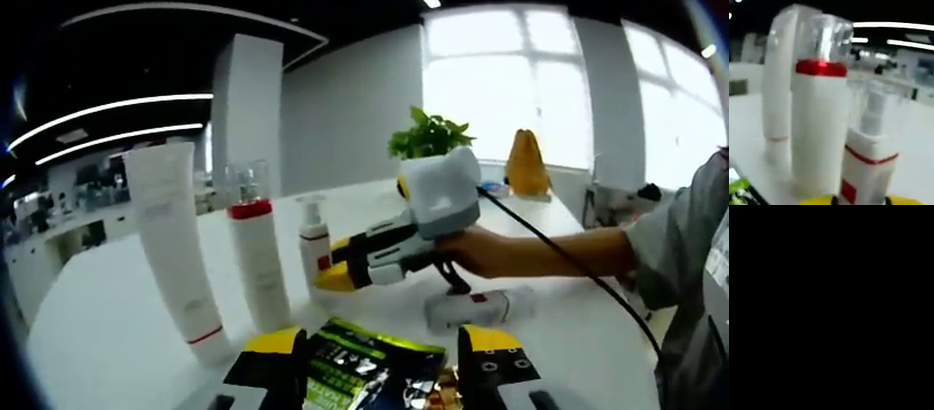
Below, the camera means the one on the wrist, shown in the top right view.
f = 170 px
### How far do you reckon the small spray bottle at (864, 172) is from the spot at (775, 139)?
Roughly 0.15 metres

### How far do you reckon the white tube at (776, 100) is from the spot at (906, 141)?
Roughly 0.26 metres

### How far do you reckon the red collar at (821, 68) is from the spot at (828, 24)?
Roughly 0.04 metres

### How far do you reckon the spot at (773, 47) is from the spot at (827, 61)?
Roughly 0.09 metres

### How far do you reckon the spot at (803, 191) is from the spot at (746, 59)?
Roughly 5.10 metres

